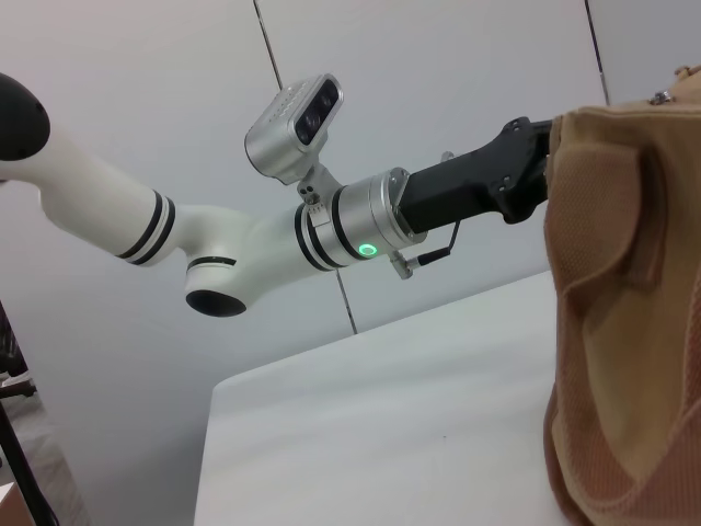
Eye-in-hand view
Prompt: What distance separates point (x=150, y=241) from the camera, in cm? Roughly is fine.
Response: 53 centimeters

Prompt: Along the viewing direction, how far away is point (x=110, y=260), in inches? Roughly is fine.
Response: 31 inches

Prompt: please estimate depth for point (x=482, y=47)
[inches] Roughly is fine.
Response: 33 inches

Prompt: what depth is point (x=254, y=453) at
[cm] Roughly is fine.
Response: 59 centimeters

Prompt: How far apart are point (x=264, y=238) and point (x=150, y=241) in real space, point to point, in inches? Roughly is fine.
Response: 4 inches

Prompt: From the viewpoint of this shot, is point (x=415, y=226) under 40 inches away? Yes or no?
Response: Yes

